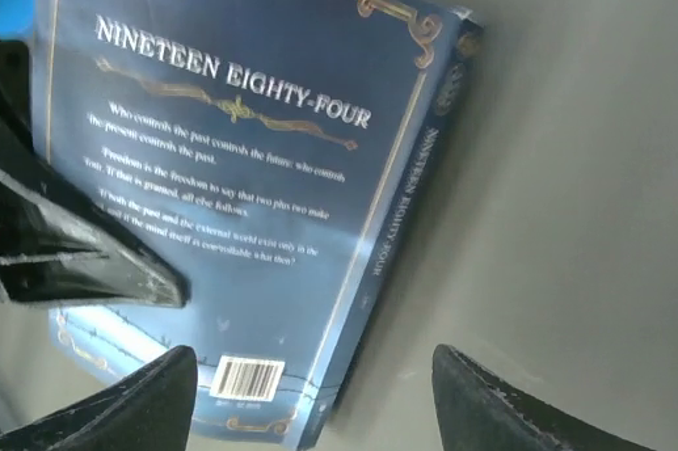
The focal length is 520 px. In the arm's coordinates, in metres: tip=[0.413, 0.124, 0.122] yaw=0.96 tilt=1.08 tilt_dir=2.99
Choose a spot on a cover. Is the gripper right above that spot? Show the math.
Cover: pixel (252, 116)
Where the gripper would land: (465, 340)
Offset right in the image ≈ -0.039 m
Offset up in the image ≈ 0.084 m
Image right, in the arm's axes = (cos(yaw), sin(yaw)) = (cos(0.96), sin(0.96)) = (0.574, 0.819)
Image up, in the arm's axes = (-sin(yaw), cos(yaw)) = (-0.819, 0.574)
Move = offset right × image right + offset up × image up = -0.039 × (0.574, 0.819) + 0.084 × (-0.819, 0.574) = (-0.091, 0.016) m
New position = tip + move = (0.413, 0.124) + (-0.091, 0.016) = (0.322, 0.140) m
Length of the move = √((-0.091)² + 0.016²) = 0.092 m
Lined up (within 0.02 m)? 0.092 ≥ 0.02, so no
